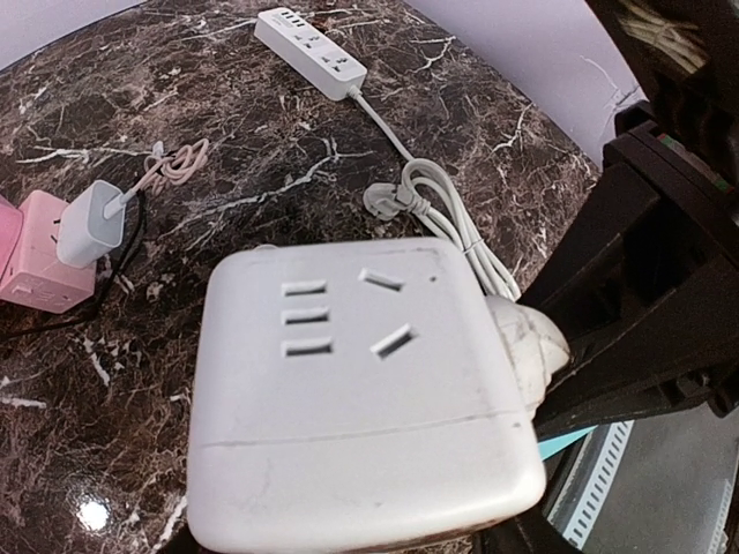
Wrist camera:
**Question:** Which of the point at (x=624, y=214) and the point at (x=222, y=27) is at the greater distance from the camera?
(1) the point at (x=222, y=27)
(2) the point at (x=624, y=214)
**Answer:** 1

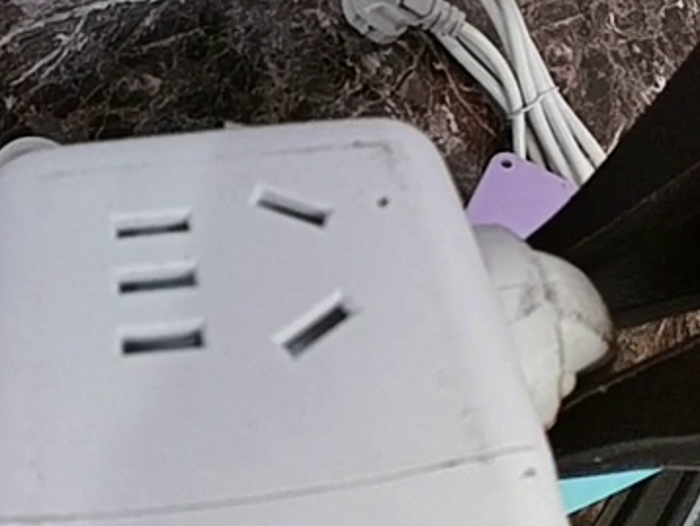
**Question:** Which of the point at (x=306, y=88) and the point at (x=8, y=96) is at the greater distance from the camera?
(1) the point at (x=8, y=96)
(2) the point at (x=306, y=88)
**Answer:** 2

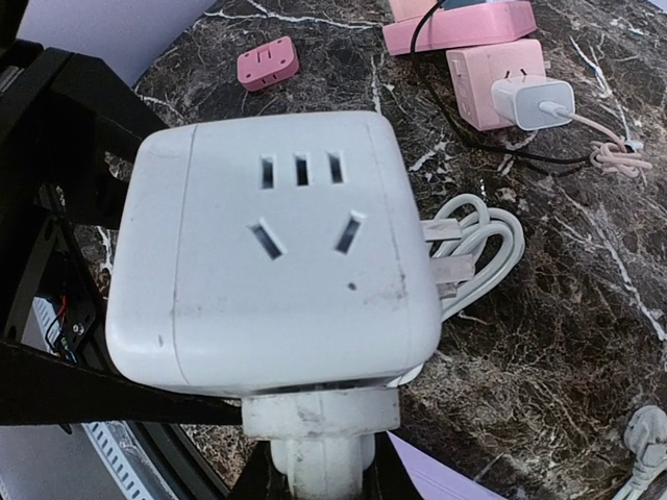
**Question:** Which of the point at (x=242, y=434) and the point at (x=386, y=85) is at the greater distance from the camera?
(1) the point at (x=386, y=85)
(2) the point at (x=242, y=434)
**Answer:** 1

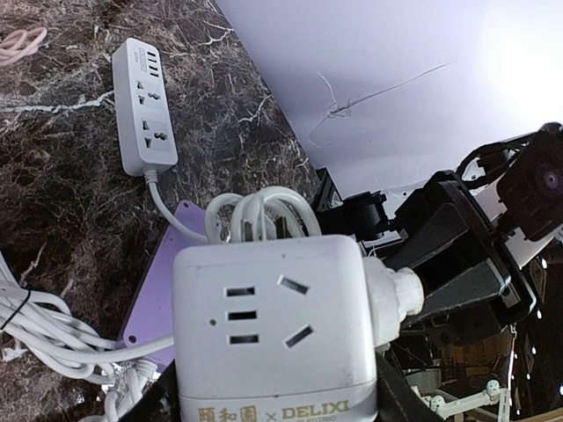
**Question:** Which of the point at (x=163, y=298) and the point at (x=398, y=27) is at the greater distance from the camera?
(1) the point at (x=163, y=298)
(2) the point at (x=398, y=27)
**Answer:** 2

